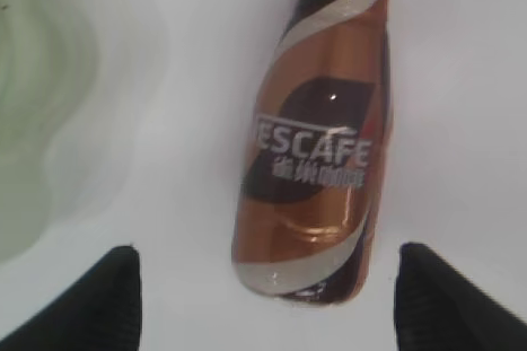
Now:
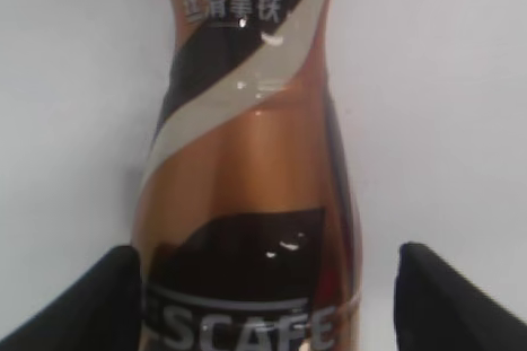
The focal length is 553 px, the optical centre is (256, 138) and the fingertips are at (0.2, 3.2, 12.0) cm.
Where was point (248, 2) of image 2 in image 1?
out of view
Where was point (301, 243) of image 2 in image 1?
[358, 98]
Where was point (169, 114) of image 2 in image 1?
[292, 26]
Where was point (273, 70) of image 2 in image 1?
[357, 3]
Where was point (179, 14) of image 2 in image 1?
out of view
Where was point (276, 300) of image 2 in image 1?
[339, 127]
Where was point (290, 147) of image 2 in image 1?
[359, 46]
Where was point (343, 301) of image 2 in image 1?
[377, 143]
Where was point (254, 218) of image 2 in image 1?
[333, 80]
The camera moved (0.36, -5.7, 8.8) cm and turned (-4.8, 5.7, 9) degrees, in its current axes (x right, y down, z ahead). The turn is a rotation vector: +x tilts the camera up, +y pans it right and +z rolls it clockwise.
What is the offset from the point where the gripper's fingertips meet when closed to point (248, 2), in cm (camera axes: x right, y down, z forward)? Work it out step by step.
Match in image 1: out of view, so can't triangulate
Depth by eye: about 11.6 cm
Right of the camera = (x - centre x) * depth / focal length = (248 - 256) * 11.6 / 553 = -0.2 cm
Down from the camera = (y - centre y) * depth / focal length = (2 - 138) * 11.6 / 553 = -2.9 cm
From the fingertips = (right, down, depth) - fingertips = (-0.2, -2.9, 11.6) - (0.2, 3.2, 12.0) = (-0.4, -6.1, -0.4) cm
Is that point where the fingertips would close? no
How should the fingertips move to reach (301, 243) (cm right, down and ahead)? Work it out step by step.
Match in image 1: (358, 98)
Lens distortion: small
Corrected for the turn = (358, 98) rotated by (4.8, -5.7, -9) degrees = (292, 41)
Shift in y = 41 - 243 = -202 px
Pixels from centre = 41 - 138 = -97 px
Depth = (focal length * move down - pixels from centre * move ahead) / shift = (553 * (-5.7) - (-97) * 8.8) / (-202) = (-3152.1 - (-853.6)) / (-202) = -2298.5 / (-202) = 11.4 cm
Right of the camera = (x - centre x) * depth / focal length = (301 - 256) * 11.4 / 553 = 0.9 cm
Down from the camera = (y - centre y) * depth / focal length = (243 - 138) * 11.4 / 553 = 2.2 cm
From the fingertips = (right, down, depth) - fingertips = (0.9, 2.2, 11.4) - (0.2, 3.2, 12.0) = (0.7, -1.0, -0.6) cm
Is that point where the fingertips would close? maybe
